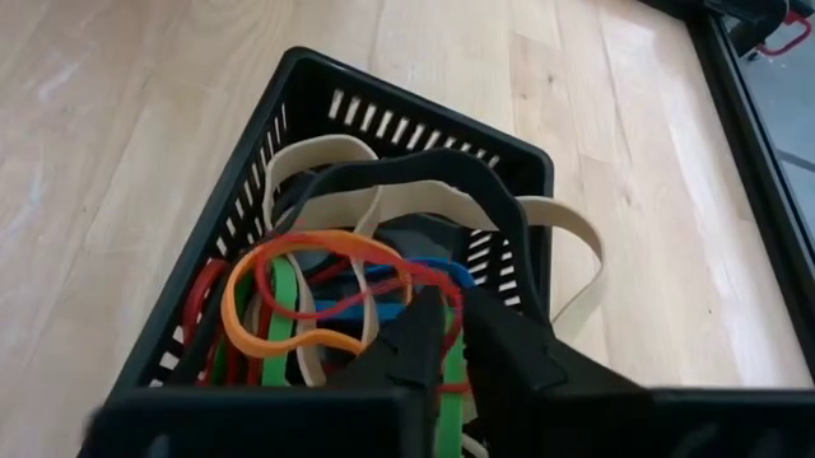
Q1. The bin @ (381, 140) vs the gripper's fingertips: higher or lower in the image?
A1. higher

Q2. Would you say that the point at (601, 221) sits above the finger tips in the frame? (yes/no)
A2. yes

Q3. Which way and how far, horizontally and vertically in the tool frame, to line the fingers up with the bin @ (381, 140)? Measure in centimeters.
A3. left 2.2 cm and up 3.1 cm

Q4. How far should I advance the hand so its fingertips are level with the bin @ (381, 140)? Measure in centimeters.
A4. 7.7 cm

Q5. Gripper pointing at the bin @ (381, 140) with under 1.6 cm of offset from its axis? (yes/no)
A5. no

